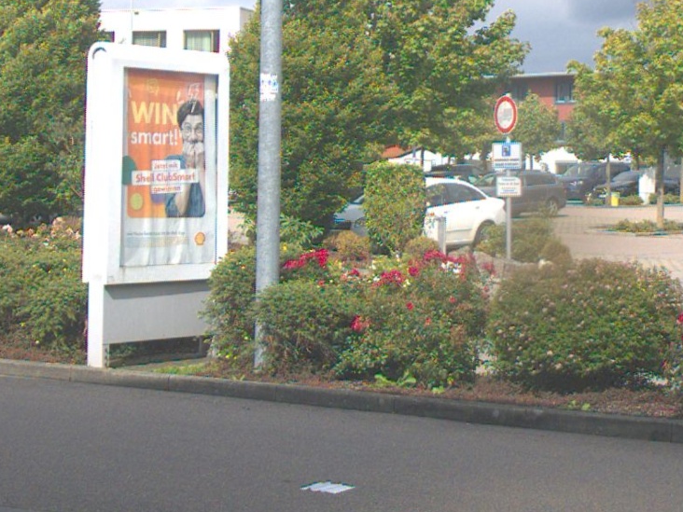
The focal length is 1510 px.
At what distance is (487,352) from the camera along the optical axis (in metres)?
11.1

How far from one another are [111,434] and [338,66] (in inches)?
684

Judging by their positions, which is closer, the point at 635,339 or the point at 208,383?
the point at 635,339

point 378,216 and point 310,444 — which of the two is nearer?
point 310,444

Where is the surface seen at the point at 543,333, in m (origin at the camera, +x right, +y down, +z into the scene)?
(1.38, 0.50, 10.28)

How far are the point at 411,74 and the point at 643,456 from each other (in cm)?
2130

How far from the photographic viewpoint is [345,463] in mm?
8436

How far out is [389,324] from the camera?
1175 cm

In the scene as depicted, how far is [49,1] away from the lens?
109 feet

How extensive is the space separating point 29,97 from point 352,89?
895 cm

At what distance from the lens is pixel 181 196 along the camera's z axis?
13.6 metres

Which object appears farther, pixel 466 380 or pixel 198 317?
pixel 198 317

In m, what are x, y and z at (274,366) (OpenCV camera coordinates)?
(-0.51, 0.81, 11.70)

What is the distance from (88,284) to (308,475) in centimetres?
621

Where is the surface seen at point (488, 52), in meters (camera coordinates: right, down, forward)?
(2.94, -3.87, 29.94)

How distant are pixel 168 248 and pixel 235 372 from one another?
6.09 ft

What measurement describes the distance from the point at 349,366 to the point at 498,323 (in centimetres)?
150

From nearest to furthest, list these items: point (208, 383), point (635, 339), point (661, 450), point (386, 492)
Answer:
point (386, 492), point (661, 450), point (635, 339), point (208, 383)

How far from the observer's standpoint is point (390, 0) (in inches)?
1225

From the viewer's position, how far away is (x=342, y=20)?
27.0 meters

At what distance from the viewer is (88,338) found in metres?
13.8

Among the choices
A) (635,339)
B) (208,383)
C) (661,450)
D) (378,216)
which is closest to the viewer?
(661,450)

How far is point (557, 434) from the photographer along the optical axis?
31.5 ft
